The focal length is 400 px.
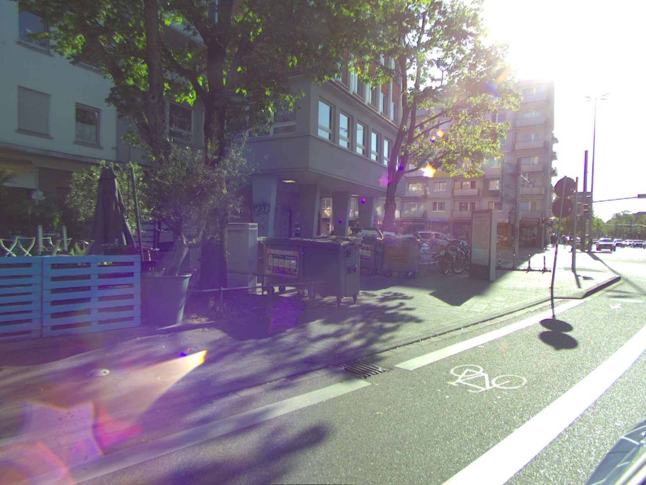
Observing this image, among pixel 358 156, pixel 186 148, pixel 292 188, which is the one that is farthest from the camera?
pixel 292 188

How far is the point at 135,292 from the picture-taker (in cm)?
572

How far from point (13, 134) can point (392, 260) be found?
13.7m

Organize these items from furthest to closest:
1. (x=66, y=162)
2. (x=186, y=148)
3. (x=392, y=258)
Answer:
(x=66, y=162) → (x=392, y=258) → (x=186, y=148)

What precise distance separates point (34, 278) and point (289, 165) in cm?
1379

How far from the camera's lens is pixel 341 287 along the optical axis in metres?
8.11

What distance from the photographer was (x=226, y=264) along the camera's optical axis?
7.92 m

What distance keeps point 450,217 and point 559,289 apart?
4652 cm

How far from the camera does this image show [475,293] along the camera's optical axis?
10.5 metres

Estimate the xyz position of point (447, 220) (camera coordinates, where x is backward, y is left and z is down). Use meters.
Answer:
(-59.12, -18.15, -3.11)

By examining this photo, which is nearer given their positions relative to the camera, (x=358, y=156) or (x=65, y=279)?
(x=65, y=279)

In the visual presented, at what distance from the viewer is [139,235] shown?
738cm

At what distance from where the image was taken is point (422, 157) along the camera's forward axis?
15700mm

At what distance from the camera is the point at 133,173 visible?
7.39 metres

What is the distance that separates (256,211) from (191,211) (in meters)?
13.3

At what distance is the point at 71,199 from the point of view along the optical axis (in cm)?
763

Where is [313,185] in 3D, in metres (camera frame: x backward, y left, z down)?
(-22.62, 0.52, -3.10)

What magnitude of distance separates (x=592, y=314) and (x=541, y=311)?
0.89m

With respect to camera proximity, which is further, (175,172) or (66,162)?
(66,162)

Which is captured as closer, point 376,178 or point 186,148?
point 186,148

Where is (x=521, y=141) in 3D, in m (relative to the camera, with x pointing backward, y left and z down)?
(-51.04, -25.04, -12.26)

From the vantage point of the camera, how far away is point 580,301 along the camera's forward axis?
9.96 metres

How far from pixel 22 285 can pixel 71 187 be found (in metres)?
3.19
